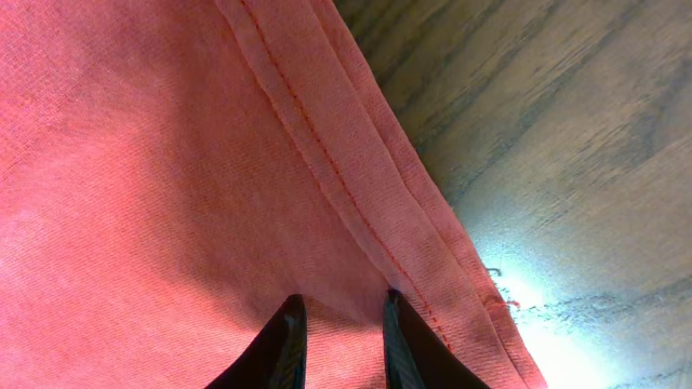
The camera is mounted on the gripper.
### Find the depth of the surface at 174,198. Reply in plain English.
9.1 centimeters from the camera.

### What distance separates the surface at 496,82 from the camera? Reply in plain English.
Somewhere near 7.9 centimeters.

### Tell me which of the surface at 268,348 and the surface at 238,189 is more distant from the lens. Reply in plain English.
The surface at 238,189 is more distant.

